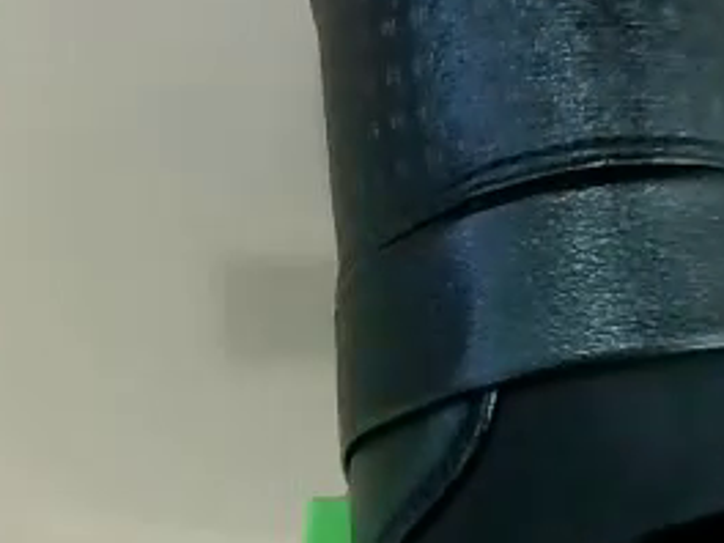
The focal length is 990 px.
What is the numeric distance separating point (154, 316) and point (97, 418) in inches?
1.40

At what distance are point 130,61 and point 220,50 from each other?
0.072 ft

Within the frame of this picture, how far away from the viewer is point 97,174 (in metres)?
0.239

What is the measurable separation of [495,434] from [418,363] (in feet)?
0.042

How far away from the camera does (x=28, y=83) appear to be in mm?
231

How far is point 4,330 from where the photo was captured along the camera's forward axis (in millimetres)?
254

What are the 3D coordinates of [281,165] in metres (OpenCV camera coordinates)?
(-0.019, -0.025, 0.237)

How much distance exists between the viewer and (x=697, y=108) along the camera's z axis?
0.109m

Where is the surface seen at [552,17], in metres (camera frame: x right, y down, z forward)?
(0.022, -0.029, 0.110)

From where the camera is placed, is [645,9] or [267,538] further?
[267,538]

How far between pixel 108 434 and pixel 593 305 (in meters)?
0.190

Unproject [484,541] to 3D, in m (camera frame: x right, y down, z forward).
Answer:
(0.013, 0.029, 0.103)

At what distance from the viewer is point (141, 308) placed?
250mm

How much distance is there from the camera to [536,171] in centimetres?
10.9

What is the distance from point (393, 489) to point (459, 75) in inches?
1.89

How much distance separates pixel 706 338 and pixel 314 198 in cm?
14.9

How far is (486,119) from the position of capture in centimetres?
11.1

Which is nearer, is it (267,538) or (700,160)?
(700,160)

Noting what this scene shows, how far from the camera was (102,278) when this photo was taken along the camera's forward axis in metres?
0.248

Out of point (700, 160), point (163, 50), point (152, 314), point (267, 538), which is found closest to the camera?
point (700, 160)

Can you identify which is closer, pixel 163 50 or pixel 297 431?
pixel 163 50

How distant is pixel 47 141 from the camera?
0.236m

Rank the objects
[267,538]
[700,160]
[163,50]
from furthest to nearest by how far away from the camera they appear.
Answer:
[267,538] > [163,50] > [700,160]
